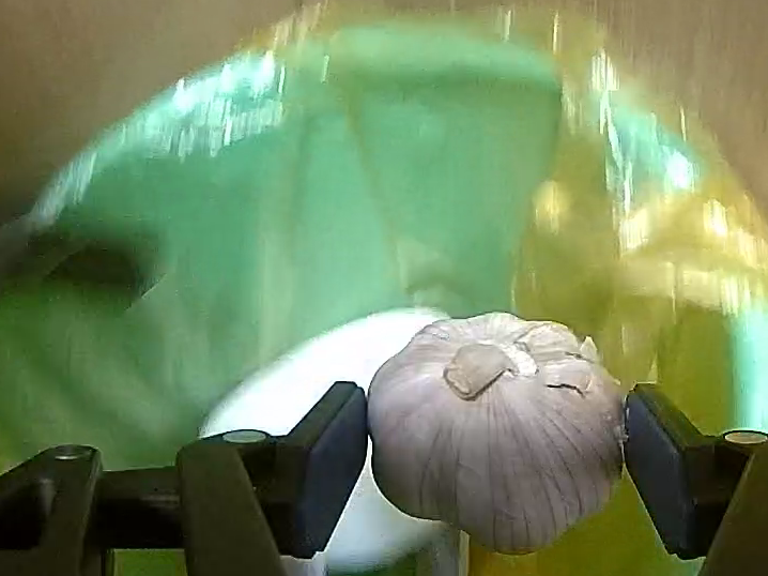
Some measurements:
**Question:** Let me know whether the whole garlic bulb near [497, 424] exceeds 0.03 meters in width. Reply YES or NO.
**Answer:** YES.

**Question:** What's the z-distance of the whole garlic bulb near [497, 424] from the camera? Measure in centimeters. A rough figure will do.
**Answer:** 12

